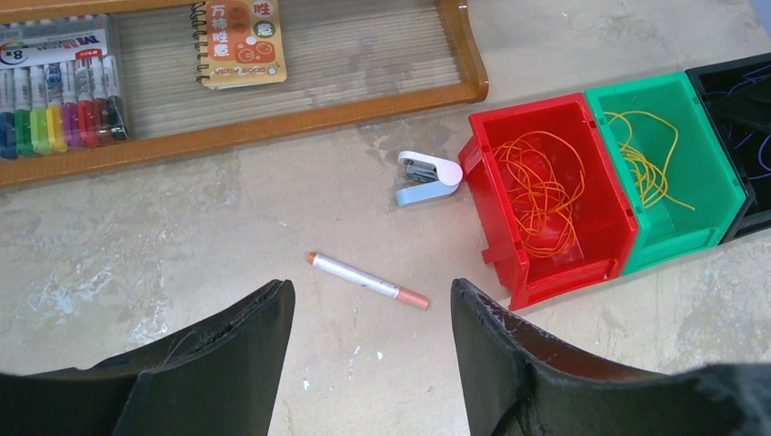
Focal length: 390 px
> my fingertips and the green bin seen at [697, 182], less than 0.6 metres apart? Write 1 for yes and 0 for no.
1
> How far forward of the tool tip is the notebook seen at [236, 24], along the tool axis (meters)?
Something like 0.332 metres.
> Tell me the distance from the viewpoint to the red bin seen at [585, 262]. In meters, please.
Maybe 0.370 metres.
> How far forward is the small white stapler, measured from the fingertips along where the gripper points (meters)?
Approx. 0.222 metres.
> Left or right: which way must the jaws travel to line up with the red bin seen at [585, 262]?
Right.
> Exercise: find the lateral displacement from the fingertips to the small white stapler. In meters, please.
0.052 metres to the right or so.
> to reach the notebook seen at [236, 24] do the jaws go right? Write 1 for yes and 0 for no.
0
